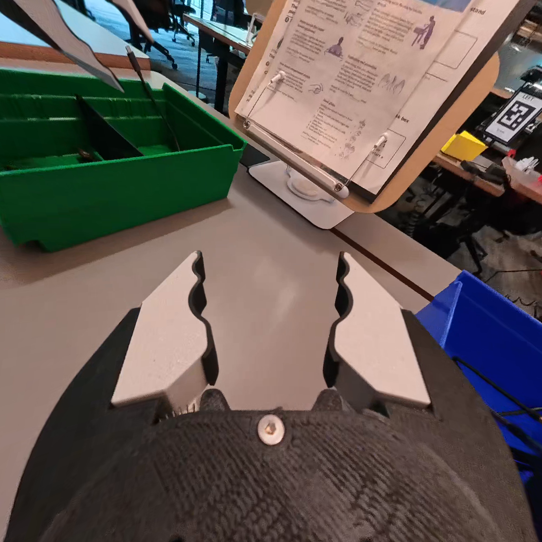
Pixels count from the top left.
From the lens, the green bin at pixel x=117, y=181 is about 24.3 cm away.
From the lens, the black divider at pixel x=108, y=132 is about 30.9 cm away.
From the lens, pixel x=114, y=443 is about 5.0 cm away.
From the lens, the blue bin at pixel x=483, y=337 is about 30.8 cm away.
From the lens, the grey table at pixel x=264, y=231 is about 38.7 cm away.
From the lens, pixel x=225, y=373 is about 23.0 cm away.
